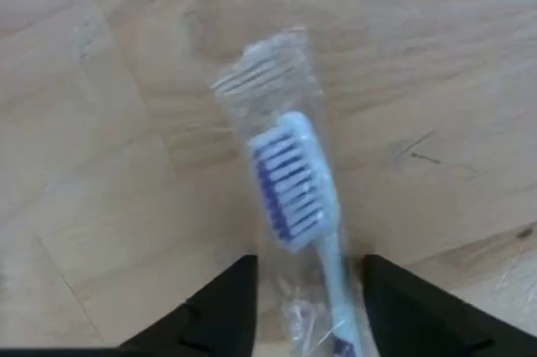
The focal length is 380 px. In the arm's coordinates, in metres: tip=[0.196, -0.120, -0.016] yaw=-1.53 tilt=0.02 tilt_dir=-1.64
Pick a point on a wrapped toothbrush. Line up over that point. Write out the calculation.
Wrapped toothbrush: at (300, 209)
Where the gripper would land: (308, 267)
Offset right in the image ≈ -0.004 m
Offset up in the image ≈ 0.022 m
Image right, in the arm's axes = (cos(yaw), sin(yaw)) = (cos(-1.53), sin(-1.53)) = (0.041, -0.999)
Image up, in the arm's axes = (-sin(yaw), cos(yaw)) = (0.999, 0.041)
Move = offset right × image right + offset up × image up = -0.004 × (0.041, -0.999) + 0.022 × (0.999, 0.041) = (0.022, 0.005) m
New position = tip + move = (0.196, -0.120) + (0.022, 0.005) = (0.218, -0.115) m
Length of the move = √(0.022² + 0.005²) = 0.023 m
Lined up already (within 0.02 m)? 0.023 ≥ 0.02, so no
